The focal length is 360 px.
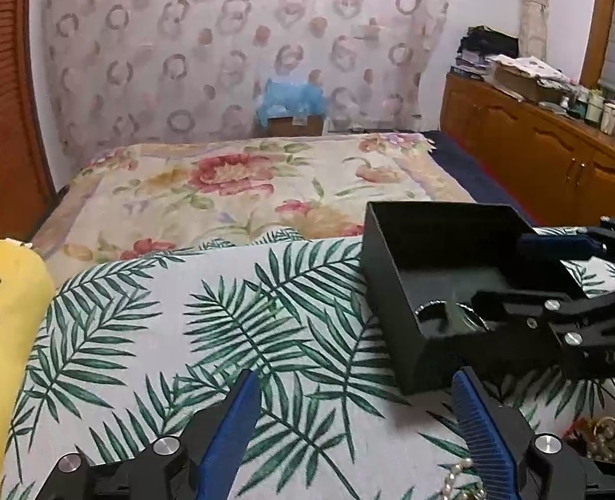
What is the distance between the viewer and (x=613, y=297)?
0.368 feet

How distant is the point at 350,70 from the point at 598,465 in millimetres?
2154

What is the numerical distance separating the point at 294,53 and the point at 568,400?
204.9 cm

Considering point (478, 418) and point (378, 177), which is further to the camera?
point (378, 177)

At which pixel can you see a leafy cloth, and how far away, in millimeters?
[219,353], 219 millimeters

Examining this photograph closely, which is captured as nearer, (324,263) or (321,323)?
(321,323)

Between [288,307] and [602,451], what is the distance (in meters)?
0.235

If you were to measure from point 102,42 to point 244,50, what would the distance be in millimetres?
818

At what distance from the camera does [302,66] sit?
6.091ft

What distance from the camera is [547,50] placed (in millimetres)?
1542

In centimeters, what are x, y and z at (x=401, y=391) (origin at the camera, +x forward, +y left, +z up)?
(19.1, -5.4, -8.2)

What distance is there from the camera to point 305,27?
1724 millimetres

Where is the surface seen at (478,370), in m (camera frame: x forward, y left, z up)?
(0.184, -0.099, -0.070)

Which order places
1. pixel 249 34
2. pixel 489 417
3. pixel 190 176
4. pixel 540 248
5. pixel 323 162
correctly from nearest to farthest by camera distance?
pixel 489 417, pixel 540 248, pixel 190 176, pixel 323 162, pixel 249 34

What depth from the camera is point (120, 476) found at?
6.6 cm

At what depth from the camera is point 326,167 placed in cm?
115.0

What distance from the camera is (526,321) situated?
0.139m

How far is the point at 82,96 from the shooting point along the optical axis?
63.22 inches
